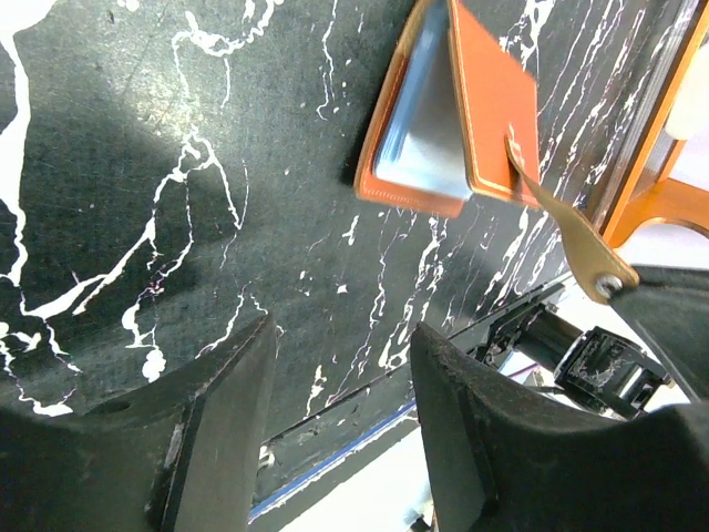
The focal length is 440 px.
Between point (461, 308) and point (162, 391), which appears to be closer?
point (162, 391)

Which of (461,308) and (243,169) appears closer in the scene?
(243,169)

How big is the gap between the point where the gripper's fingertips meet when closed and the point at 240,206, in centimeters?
5.4

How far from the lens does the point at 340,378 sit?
0.28 m

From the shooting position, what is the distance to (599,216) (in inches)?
20.49

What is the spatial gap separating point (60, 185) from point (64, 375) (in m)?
0.06

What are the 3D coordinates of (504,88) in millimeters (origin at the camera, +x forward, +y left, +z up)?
(184, -67, 77)

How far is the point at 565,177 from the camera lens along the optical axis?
38.2 cm

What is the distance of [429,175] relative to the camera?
0.648 ft

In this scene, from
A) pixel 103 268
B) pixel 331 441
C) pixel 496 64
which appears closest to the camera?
pixel 103 268

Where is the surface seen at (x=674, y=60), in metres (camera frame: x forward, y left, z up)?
(0.384, -0.293, 0.186)

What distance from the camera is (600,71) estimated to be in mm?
316

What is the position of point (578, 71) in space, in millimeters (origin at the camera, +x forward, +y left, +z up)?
(289, -157, 133)

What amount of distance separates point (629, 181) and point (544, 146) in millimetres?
220

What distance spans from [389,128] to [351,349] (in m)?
0.14

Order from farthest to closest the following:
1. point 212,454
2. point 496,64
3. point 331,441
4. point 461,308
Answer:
point 461,308
point 331,441
point 496,64
point 212,454

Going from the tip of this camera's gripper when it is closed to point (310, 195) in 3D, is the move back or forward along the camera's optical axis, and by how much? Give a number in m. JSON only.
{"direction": "forward", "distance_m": 0.024}

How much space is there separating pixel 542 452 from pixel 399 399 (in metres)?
0.34

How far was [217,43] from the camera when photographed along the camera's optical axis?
0.12 metres

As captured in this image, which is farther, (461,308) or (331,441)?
(461,308)

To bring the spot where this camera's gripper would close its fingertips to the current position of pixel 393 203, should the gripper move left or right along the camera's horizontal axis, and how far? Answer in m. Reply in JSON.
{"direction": "right", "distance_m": 0.023}

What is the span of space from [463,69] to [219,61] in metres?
0.08

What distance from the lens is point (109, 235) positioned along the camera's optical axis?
0.12 m

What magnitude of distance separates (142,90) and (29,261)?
0.05m

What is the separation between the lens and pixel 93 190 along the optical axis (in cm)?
11.5

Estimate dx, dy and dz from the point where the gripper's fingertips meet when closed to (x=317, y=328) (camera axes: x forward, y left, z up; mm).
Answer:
(77, 13, -12)

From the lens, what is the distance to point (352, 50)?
5.95 inches
